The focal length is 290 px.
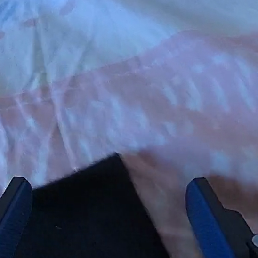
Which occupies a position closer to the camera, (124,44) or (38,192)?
(38,192)

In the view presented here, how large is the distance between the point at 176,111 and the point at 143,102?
0.02 metres

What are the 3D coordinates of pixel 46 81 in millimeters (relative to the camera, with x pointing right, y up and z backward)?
(-50, 29, -171)

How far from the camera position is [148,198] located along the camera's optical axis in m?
0.13

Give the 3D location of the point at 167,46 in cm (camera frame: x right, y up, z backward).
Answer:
(2.4, 5.0, -17.0)

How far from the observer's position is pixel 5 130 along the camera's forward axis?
0.16 m

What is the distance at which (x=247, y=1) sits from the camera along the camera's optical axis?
0.18m

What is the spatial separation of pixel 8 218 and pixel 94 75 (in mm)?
102

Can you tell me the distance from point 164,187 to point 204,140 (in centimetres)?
3.0

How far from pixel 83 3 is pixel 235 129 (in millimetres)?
147

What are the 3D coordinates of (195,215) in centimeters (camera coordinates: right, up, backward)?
(2.6, -3.4, -10.8)

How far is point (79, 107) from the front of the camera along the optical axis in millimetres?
158

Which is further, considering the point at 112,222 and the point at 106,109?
the point at 106,109

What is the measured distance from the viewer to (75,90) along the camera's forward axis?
0.538 ft

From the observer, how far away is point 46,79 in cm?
17.1

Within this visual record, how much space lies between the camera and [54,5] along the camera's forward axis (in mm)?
209

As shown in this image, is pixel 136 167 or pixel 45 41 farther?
pixel 45 41

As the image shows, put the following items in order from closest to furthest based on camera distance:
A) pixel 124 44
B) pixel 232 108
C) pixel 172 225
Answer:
pixel 172 225 < pixel 232 108 < pixel 124 44

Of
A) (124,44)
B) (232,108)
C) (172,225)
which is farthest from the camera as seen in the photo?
(124,44)

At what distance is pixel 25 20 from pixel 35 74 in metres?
0.06

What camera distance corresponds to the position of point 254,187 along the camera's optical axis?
0.397 ft

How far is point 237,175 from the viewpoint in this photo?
125mm

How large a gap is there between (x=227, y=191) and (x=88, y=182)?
0.06m
